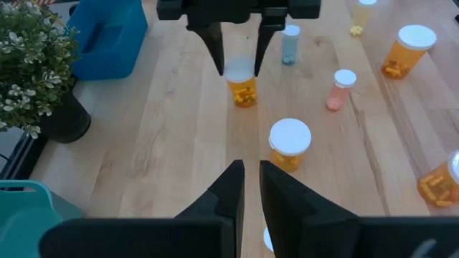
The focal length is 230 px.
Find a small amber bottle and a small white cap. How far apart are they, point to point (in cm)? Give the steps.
Small amber bottle: pixel (439, 185), depth: about 24.3 cm
Small white cap: pixel (290, 138), depth: about 25.4 cm
Offset across the image: about 16.2 cm
Depth offset = 25.4 - 24.3 = 1.1 cm
Distance = sqrt(offset across the image^2 + depth offset^2) = sqrt(16.2^2 + 1.1^2) = 16.2 cm
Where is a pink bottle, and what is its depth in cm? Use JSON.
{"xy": [345, 75], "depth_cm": 29.5}
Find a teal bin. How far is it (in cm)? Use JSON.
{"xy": [34, 208], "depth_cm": 31.1}
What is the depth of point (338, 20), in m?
0.44
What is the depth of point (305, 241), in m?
0.06
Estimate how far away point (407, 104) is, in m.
0.33
